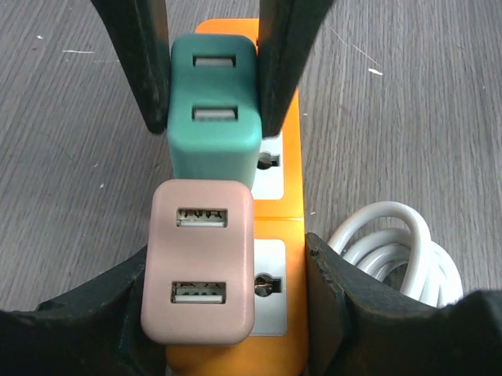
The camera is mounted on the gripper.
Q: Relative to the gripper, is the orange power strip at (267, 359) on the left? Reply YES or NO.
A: NO
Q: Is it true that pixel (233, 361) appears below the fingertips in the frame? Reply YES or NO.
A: YES
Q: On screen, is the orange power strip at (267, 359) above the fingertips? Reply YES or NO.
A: NO
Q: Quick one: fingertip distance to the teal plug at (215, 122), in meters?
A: 0.07
